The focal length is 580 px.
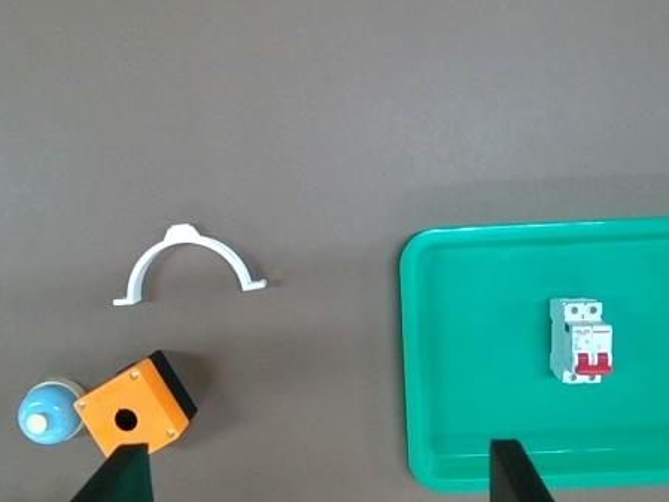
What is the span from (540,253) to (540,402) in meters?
0.154

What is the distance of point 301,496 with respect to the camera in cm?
61.0

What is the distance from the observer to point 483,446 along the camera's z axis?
591 mm

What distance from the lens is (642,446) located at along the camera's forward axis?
57.6 centimetres

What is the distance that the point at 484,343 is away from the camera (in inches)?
22.82

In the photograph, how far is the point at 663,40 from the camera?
53.7 cm

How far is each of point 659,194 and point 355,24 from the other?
1.123 ft

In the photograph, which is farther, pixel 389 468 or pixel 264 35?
pixel 389 468

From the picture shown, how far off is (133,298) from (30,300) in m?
0.118

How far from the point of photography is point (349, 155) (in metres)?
0.568

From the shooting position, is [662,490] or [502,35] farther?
[662,490]

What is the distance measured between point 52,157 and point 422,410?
1.472 feet

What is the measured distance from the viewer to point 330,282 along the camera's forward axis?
583mm

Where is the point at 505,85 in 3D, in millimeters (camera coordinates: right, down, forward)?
(167, -161, 551)

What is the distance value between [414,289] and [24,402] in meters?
0.403

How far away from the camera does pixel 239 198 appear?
0.580m

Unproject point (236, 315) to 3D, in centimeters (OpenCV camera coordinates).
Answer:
(-10.0, 6.5, 59.3)

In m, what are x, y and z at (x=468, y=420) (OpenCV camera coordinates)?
(0.138, 0.175, 0.590)

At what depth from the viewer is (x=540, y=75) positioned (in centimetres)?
54.8

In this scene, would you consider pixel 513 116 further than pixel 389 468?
No

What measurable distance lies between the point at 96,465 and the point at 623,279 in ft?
1.900
